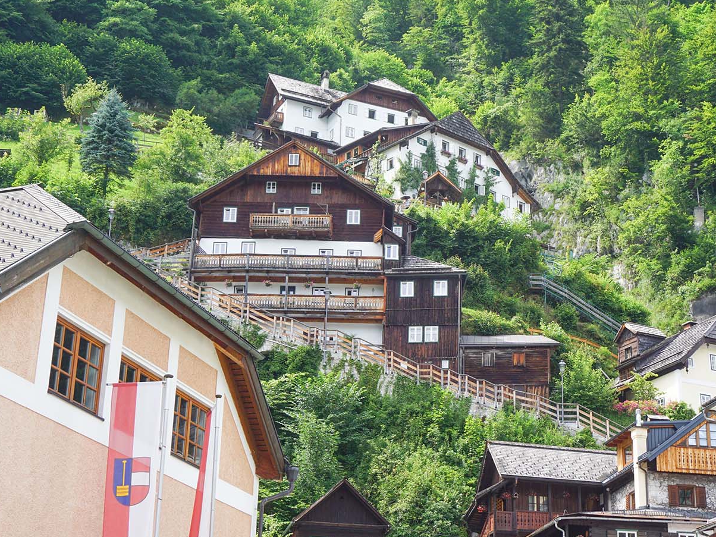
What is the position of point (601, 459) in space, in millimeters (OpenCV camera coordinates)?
(8954, 7052, 38824)

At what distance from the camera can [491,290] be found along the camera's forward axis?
190ft

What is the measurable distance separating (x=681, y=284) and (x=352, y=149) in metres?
25.2

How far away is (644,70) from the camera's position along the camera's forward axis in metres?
76.0

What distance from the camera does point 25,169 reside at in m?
62.4

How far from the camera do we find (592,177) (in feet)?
245

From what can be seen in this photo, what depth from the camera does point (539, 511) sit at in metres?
37.0

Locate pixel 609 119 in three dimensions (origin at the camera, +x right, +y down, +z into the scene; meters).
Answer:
(18.04, -10.66, 75.20)

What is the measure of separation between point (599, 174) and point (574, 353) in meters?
27.1

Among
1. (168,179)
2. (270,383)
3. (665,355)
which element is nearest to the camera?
(270,383)

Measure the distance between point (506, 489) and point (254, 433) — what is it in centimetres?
1851

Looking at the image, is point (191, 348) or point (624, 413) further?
point (624, 413)

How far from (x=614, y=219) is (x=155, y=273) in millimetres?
58175

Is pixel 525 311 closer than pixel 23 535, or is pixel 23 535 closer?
pixel 23 535

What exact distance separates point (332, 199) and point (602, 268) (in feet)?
68.5

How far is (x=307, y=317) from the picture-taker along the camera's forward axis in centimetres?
5064

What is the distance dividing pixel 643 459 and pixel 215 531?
19724mm

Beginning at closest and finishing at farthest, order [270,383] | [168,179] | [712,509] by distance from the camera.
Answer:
[712,509]
[270,383]
[168,179]

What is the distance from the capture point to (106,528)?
14.5m

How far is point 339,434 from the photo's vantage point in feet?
133

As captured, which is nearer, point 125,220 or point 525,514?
point 525,514

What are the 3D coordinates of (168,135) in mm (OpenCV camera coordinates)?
(-12193, -8614, 69713)

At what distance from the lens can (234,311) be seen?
48.2m
